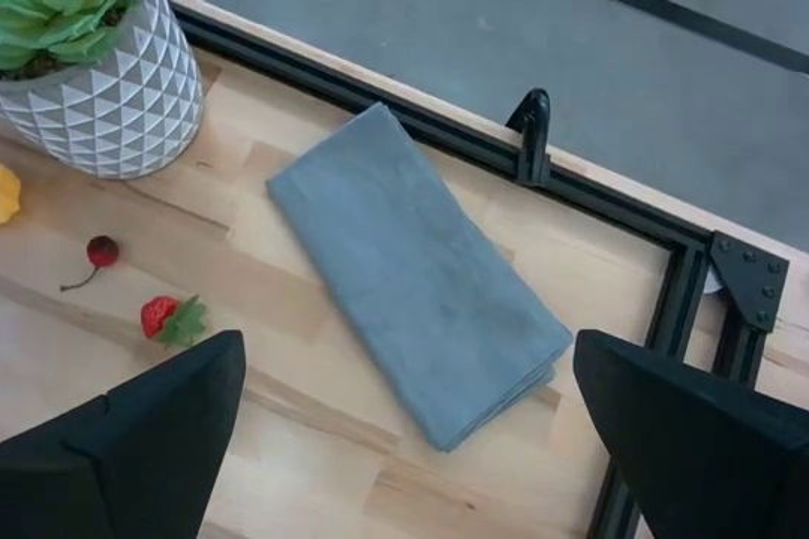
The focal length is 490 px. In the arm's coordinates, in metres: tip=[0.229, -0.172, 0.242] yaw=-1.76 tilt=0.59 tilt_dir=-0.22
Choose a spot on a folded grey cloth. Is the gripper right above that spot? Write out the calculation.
Folded grey cloth: at (414, 294)
Spot straight below the gripper: (387, 373)
Gap right in the picture ≈ 0.019 m
Gap up in the picture ≈ 0.058 m
Picture right, in the arm's axes = (cos(yaw), sin(yaw)) = (cos(-1.76), sin(-1.76)) = (-0.188, -0.982)
Picture up, in the arm's axes = (-sin(yaw), cos(yaw)) = (0.982, -0.188)
Move = gap right × picture right + gap up × picture up = 0.019 × (-0.188, -0.982) + 0.058 × (0.982, -0.188) = (0.053, -0.030) m
Goal = tip + move = (0.229, -0.172) + (0.053, -0.030) = (0.282, -0.202) m
Length of the move = √(0.053² + (-0.030)²) = 0.061 m
Lined up (within 0.02 m)? 0.061 ≥ 0.02, so no
